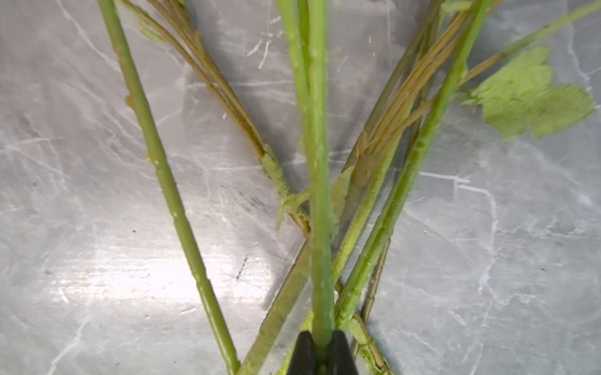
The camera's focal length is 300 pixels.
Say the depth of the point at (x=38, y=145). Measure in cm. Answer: It's about 14.8 centimeters away.
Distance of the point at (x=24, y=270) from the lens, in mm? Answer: The depth is 160 millimeters.
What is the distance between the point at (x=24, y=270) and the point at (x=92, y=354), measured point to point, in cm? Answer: It comes to 5.3 centimeters.
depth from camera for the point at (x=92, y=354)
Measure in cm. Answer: It's about 17.2 centimeters away.
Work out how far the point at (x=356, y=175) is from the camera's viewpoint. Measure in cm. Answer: Roughly 15.4 centimeters.
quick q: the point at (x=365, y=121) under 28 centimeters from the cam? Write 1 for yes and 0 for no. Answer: 1
